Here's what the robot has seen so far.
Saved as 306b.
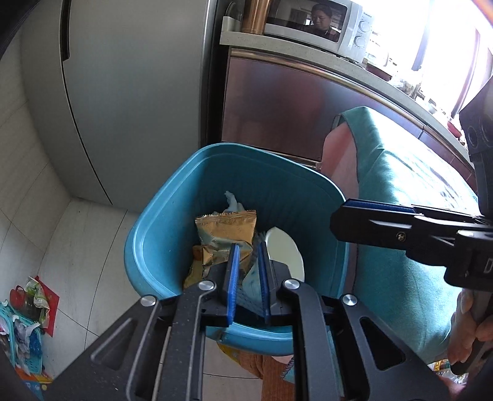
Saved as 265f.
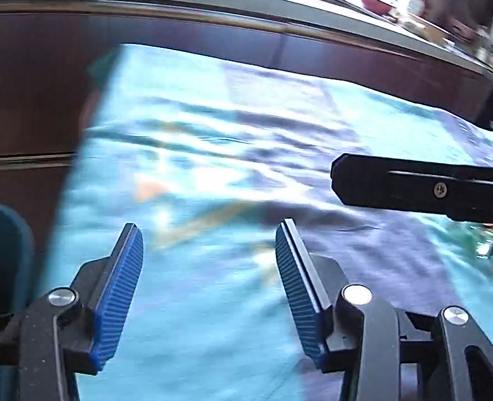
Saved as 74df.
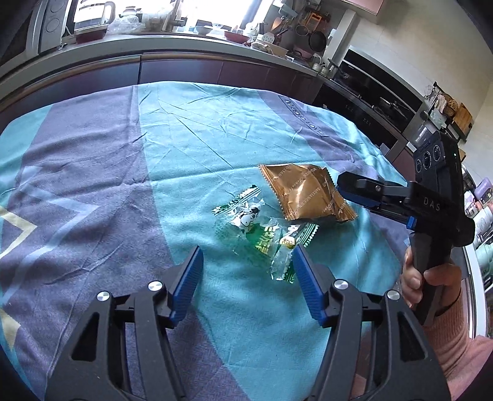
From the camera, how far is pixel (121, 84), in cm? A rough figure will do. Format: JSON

{"result_cm": 37}

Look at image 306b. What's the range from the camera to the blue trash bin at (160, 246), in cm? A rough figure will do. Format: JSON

{"result_cm": 18}

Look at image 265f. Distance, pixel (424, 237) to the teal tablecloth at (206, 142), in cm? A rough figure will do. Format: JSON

{"result_cm": 22}

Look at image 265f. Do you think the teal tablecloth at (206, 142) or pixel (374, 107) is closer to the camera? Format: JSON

{"result": "teal tablecloth at (206, 142)"}

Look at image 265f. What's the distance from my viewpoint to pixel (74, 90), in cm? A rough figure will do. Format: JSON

{"result_cm": 53}

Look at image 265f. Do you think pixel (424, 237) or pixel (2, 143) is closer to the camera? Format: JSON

{"result": "pixel (424, 237)"}

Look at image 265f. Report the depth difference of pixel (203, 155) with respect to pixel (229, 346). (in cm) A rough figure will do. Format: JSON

{"result_cm": 11}

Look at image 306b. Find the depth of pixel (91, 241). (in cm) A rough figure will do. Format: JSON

{"result_cm": 70}

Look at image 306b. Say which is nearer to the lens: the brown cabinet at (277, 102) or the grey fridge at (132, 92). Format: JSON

{"result": "grey fridge"}

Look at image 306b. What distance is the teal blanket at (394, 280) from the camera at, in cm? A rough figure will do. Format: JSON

{"result_cm": 10}

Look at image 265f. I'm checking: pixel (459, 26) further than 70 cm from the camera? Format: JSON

{"result": true}

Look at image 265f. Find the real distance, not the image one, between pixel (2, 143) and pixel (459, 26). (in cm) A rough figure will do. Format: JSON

{"result_cm": 224}

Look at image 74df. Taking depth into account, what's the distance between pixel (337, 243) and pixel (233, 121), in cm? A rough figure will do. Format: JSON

{"result_cm": 22}

